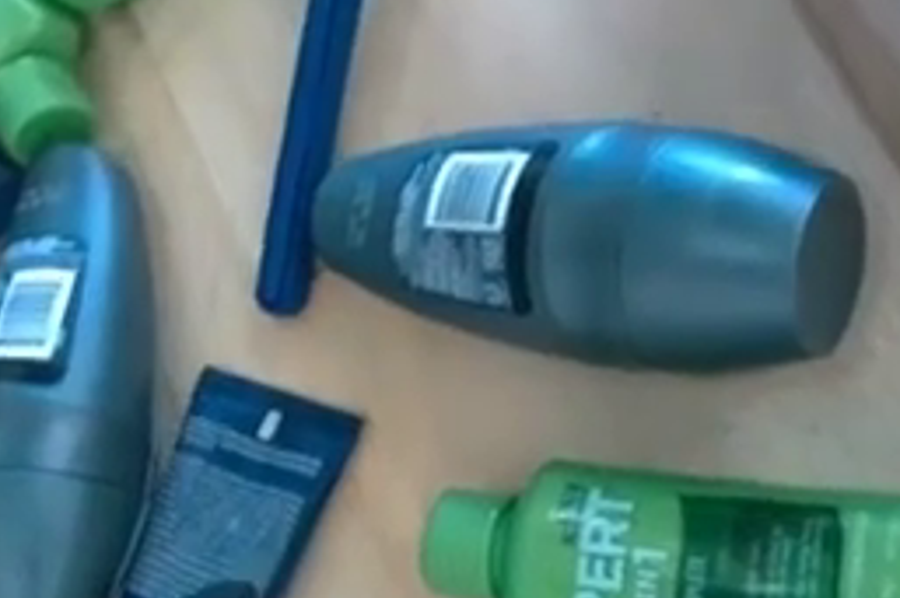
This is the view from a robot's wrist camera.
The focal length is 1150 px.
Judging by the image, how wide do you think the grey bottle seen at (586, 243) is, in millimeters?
The grey bottle seen at (586, 243): about 42 mm.
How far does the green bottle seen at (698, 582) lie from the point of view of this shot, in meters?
That's 0.201 m.
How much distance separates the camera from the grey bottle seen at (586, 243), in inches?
7.8 in from the camera.
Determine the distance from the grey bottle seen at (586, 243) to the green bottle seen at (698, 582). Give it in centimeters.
Close to 6.2 cm.
